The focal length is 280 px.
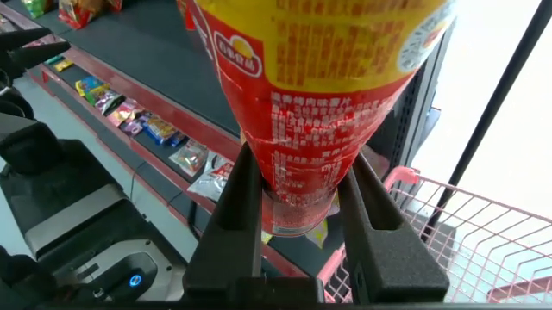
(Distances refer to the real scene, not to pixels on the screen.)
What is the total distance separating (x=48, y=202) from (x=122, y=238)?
13.8 centimetres

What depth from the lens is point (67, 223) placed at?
423 millimetres

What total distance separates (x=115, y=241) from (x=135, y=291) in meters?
0.091

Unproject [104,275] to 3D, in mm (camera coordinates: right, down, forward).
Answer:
(-225, 162, 372)

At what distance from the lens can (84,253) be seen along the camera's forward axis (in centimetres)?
40.0

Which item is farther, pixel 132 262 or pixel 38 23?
pixel 38 23

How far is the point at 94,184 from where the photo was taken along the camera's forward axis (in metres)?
0.485

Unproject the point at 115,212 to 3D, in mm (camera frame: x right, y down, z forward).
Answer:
(-259, 94, 456)

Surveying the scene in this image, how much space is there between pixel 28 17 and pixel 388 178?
1197 mm

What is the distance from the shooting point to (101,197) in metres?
0.467

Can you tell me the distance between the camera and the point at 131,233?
0.432 metres

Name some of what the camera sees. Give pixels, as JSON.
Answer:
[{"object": "held can", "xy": [319, 77]}]

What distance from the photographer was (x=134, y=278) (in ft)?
1.243

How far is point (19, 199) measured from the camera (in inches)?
17.38

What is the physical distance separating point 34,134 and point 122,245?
222mm

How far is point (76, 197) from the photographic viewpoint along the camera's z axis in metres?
0.459
